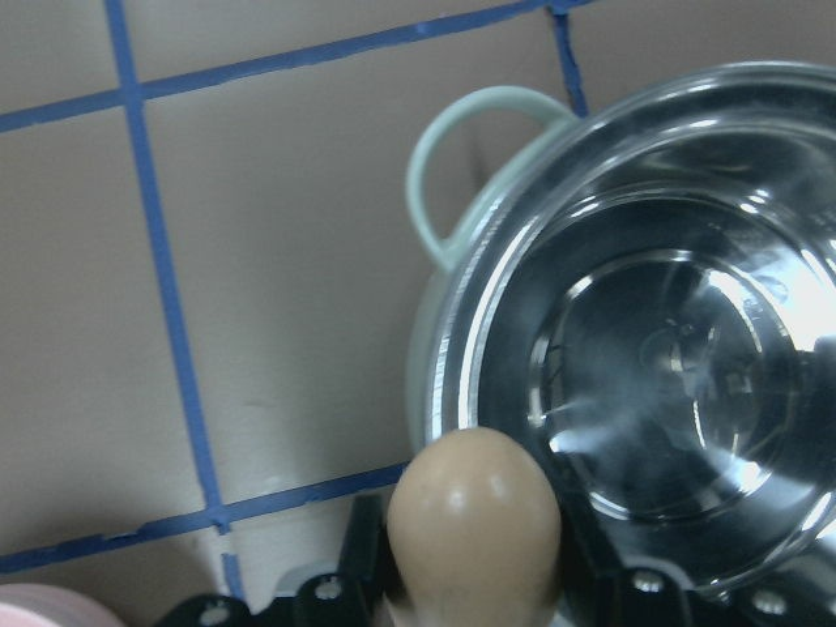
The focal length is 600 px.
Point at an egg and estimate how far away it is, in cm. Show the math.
Location: (474, 515)
Edge pixels: (387, 527), (559, 527)
Size in the image = 559 − 387 = 172 px
True size ≈ 3.9 cm
Distance = focal length × true size ÷ size in the image = 600 × 3.9 ÷ 172 = 13.6 cm
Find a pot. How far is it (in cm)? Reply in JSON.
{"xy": [628, 310], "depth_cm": 30.0}
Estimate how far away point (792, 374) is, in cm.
29.8
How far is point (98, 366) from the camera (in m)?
0.333
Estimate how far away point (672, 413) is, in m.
0.300
